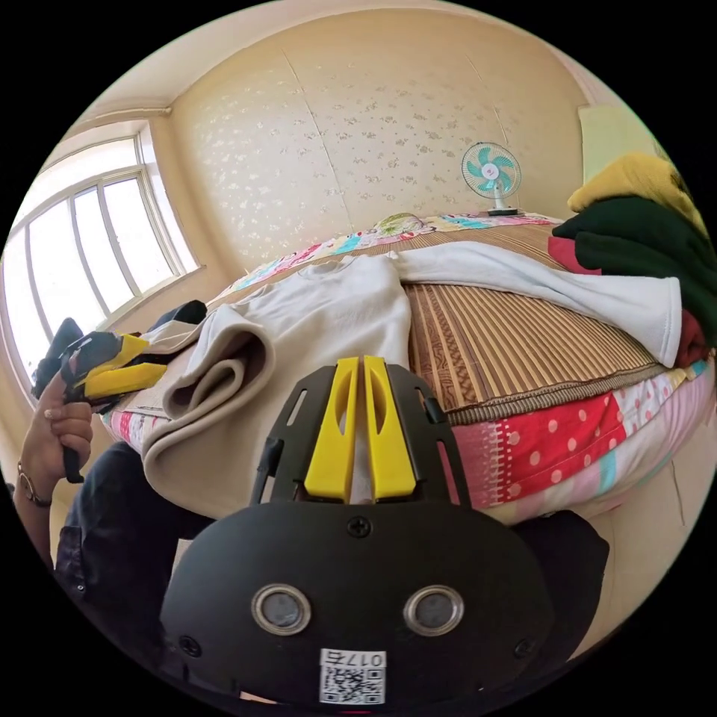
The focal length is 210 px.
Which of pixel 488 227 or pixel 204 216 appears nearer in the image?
pixel 488 227

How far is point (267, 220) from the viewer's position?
1502 mm

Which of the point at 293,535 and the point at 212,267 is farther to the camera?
the point at 212,267

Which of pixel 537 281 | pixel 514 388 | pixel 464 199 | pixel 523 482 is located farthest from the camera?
pixel 464 199

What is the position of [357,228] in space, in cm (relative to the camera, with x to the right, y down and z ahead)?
(-0.7, -109.8, 148.0)

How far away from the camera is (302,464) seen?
0.212 ft

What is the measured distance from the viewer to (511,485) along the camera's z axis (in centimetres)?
9.7

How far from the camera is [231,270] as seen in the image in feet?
6.045

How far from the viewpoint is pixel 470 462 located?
11.4 centimetres

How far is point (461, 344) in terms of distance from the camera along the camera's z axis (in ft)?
0.592

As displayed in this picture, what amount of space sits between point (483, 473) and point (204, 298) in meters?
2.224

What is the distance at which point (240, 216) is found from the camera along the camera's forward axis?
4.852 ft

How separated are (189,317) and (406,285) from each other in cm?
69.5

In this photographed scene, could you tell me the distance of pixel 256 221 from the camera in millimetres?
1507

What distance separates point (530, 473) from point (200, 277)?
7.683ft

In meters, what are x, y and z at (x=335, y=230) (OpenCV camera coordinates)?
(-0.185, -1.104, 1.514)

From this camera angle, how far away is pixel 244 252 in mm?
1707

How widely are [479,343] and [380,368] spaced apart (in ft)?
0.398

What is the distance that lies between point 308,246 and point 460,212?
50.87 inches

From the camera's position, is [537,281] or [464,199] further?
[464,199]

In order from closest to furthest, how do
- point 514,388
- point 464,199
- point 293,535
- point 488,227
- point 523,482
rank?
point 293,535 < point 523,482 < point 514,388 < point 488,227 < point 464,199

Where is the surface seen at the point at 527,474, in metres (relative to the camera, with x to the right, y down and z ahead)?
(0.107, 0.069, 0.095)

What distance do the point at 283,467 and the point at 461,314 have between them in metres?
0.233
